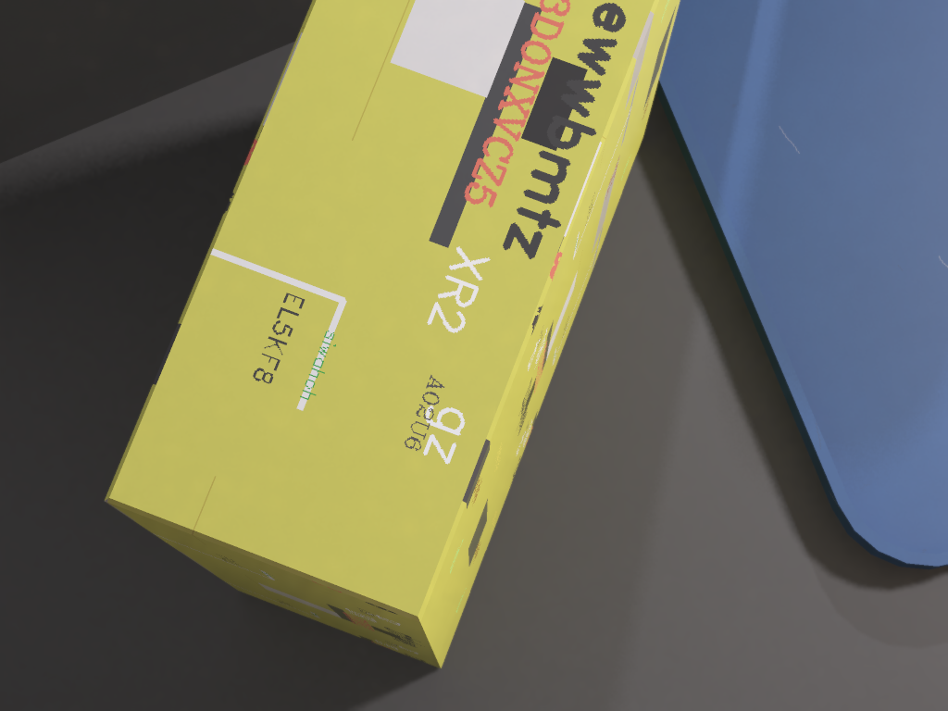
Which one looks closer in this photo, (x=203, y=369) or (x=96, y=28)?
(x=203, y=369)

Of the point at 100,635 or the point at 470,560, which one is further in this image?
the point at 100,635

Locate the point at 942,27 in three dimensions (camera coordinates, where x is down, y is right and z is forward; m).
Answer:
(-0.096, 0.137, 0.608)

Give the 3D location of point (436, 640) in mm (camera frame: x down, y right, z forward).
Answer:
(64, -8, 469)

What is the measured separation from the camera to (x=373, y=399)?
0.375 m

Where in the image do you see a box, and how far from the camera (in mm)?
(392,303), 378 mm

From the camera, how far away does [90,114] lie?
1.959ft

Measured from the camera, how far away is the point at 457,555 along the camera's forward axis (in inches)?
16.42

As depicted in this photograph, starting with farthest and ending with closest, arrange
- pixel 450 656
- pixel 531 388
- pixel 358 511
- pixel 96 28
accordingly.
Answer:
pixel 450 656 > pixel 96 28 > pixel 531 388 > pixel 358 511

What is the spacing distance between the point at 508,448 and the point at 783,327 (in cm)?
14.7

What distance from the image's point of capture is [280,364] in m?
0.376

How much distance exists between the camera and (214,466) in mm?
372

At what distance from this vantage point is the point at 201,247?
0.599 meters

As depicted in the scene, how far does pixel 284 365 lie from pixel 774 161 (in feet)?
0.859

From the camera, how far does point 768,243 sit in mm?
596

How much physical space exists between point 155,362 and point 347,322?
22.6 centimetres

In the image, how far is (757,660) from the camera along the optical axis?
1.893ft

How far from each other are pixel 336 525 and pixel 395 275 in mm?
47
